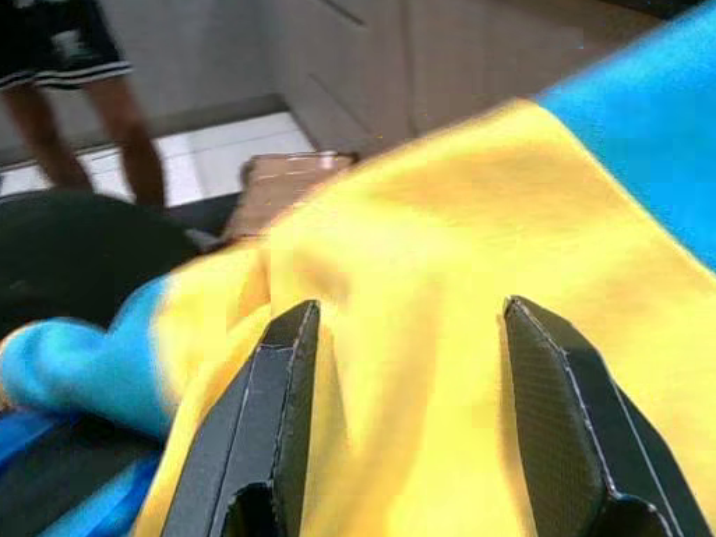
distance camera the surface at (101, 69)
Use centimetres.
approximately 92.4 cm

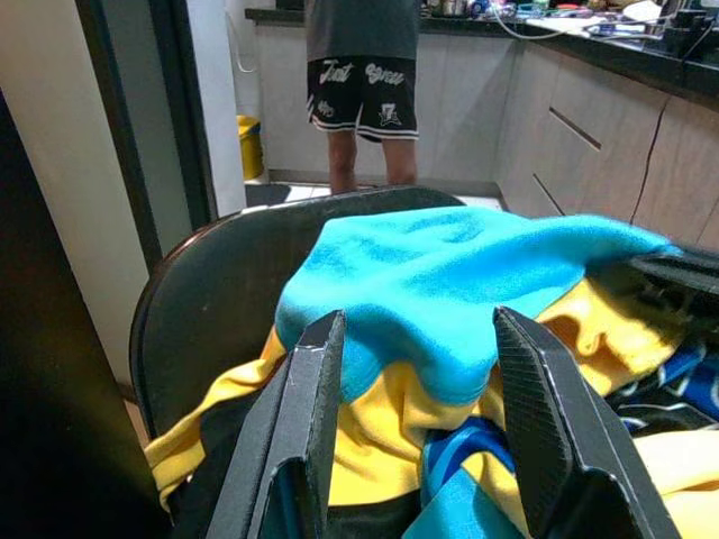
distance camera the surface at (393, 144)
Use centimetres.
approximately 112.9 cm

